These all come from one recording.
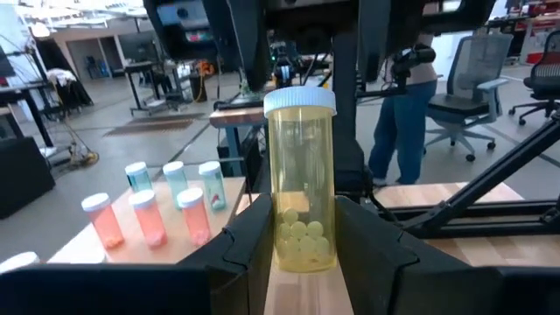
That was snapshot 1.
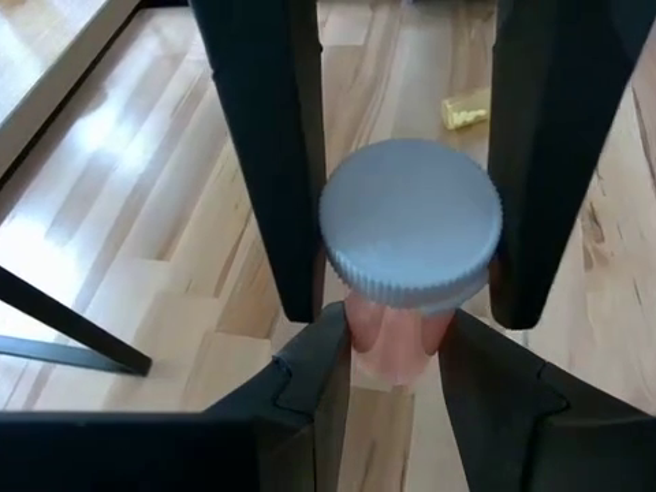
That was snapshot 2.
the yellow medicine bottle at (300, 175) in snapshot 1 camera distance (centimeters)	9.6
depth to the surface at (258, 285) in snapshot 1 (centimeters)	7.0
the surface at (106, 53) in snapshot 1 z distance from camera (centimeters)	474.6
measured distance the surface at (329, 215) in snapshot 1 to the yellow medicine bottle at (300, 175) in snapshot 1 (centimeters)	1.8
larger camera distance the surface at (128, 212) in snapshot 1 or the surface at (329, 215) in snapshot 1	surface at (128, 212) in snapshot 1
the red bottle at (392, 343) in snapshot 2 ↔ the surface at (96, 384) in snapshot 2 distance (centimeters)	23.9
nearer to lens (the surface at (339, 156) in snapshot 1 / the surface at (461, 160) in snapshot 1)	surface at (339, 156) in snapshot 1
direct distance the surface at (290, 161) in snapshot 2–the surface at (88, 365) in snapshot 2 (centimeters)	26.3
